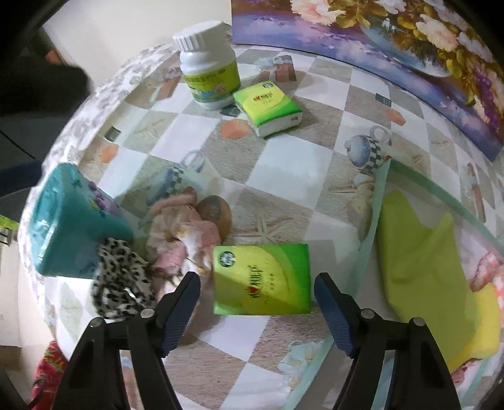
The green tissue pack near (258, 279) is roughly 2.4 in across.
